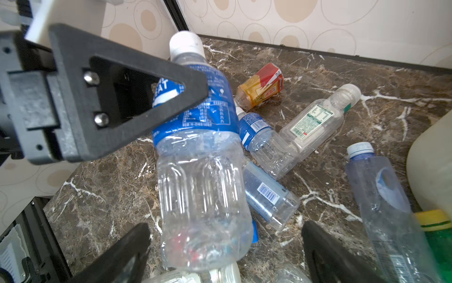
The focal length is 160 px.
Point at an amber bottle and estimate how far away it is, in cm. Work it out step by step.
Location: (259, 88)
Endpoints: (251, 77), (268, 99)
Apparent span = √((268 − 251)² + (99 − 77)²) = 28 px
Physical span ≈ 6.0 cm
Distance from the camera = focal length × physical span / apparent span = 160 × 6.0 / 28 = 34.3 cm
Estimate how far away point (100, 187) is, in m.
0.42
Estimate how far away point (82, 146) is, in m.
0.08
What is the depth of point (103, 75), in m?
0.09
